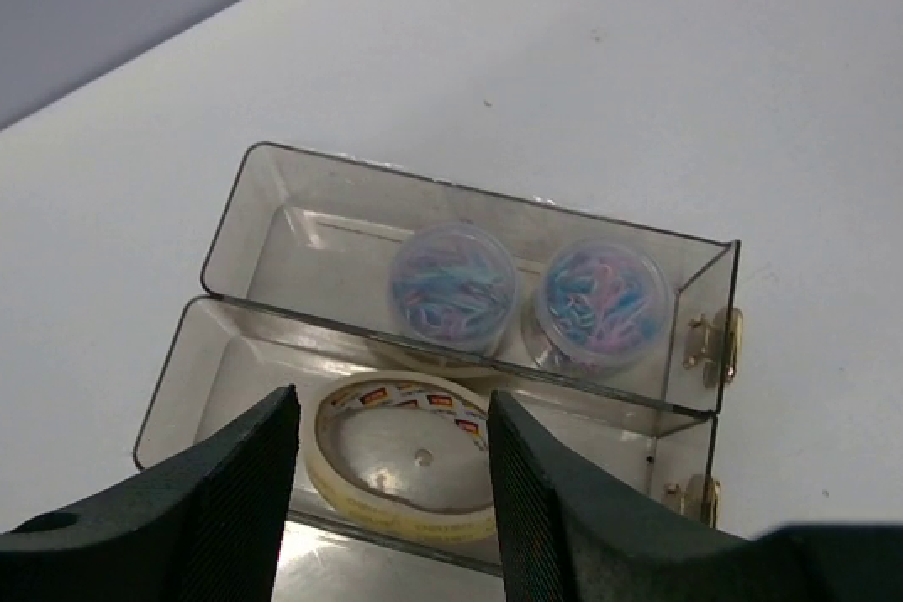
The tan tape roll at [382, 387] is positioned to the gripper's left.
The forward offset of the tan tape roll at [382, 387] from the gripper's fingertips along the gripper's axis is four inches.
